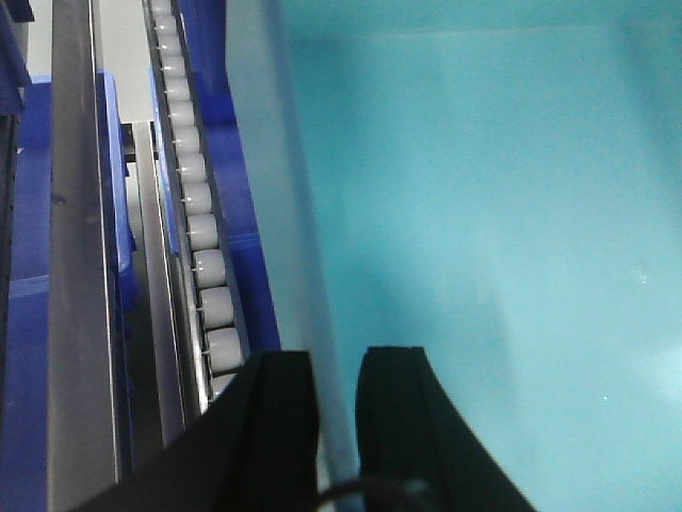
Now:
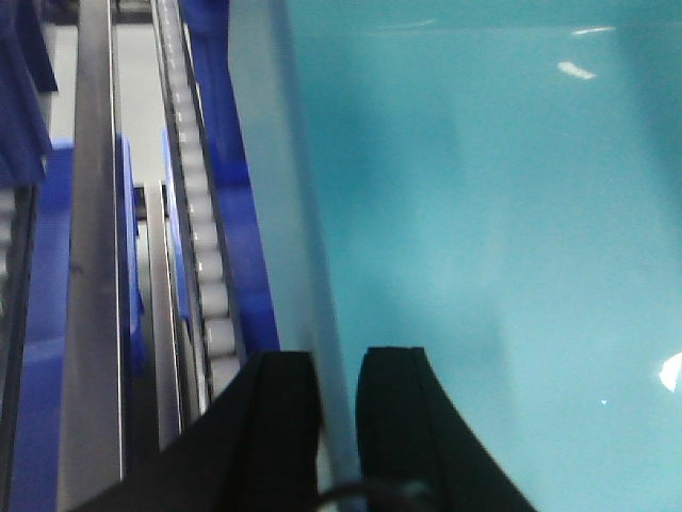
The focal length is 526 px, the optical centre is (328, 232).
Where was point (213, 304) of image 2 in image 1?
[202, 236]
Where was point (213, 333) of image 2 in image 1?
[203, 263]
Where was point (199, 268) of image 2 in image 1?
[187, 200]
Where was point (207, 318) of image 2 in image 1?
[195, 250]
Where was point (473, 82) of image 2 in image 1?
out of view
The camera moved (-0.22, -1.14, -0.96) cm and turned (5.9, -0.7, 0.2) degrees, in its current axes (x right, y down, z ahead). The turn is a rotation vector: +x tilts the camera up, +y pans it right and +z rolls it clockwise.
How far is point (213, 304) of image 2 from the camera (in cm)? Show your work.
Match in image 1: (202, 236)
Lens distortion: small
With the camera's turn undone = (202, 236) rotated by (-5.9, 0.7, -0.2) degrees = (208, 291)
Parallax in y = 291 - 304 = -13 px
Pixels from centre = 291 - 232 = 59 px
Depth = (focal length * move down - pixels from centre * move ahead) / parallax = (526 * (-1.14) - 59 * (-0.96)) / (-13) = (-599.64 - (-56.64)) / (-13) = -543 / (-13) = 41.8 cm
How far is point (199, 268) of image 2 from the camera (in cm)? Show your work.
Match in image 1: (187, 200)
Lens distortion: small
With the camera's turn undone = (187, 200) rotated by (-5.9, 0.7, -0.2) degrees = (194, 255)
Parallax in y = 255 - 268 = -13 px
Pixels from centre = 255 - 232 = 23 px
Depth = (focal length * move down - pixels from centre * move ahead) / parallax = (526 * (-1.14) - 23 * (-0.96)) / (-13) = (-599.64 - (-22.08)) / (-13) = -577.56 / (-13) = 44.4 cm
